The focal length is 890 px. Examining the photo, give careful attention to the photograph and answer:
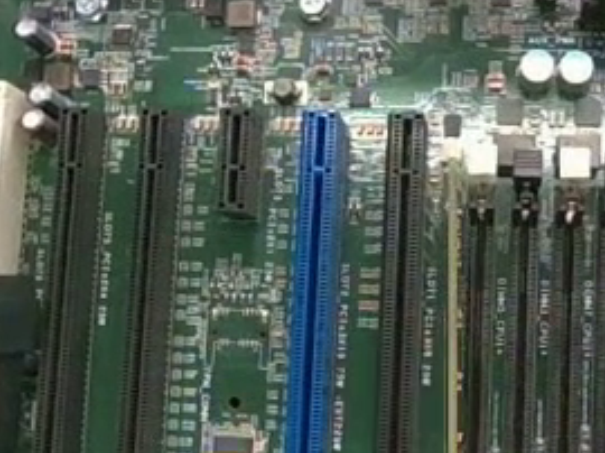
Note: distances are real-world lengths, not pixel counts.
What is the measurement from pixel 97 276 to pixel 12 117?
0.04 meters

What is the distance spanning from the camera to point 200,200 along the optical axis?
22.4cm

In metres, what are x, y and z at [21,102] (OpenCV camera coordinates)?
(-0.068, -0.030, 0.229)

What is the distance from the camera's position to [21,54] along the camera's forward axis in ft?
0.79

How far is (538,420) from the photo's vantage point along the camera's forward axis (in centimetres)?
19.7

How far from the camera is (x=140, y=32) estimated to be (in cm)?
23.5

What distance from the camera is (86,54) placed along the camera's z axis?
23.7cm

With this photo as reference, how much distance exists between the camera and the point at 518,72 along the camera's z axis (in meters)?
0.21

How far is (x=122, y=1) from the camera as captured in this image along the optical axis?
237mm

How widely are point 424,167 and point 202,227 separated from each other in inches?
2.24

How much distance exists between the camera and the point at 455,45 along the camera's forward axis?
0.710 ft

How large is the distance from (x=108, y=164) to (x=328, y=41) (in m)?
0.06

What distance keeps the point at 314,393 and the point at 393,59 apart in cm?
8.4

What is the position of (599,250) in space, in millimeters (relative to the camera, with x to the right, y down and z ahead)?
(69, 5, 199)

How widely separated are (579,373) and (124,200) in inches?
4.70

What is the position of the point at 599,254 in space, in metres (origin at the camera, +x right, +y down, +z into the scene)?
(0.069, 0.006, 0.199)

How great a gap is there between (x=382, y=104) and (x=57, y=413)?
0.350ft

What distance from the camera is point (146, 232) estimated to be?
0.22m
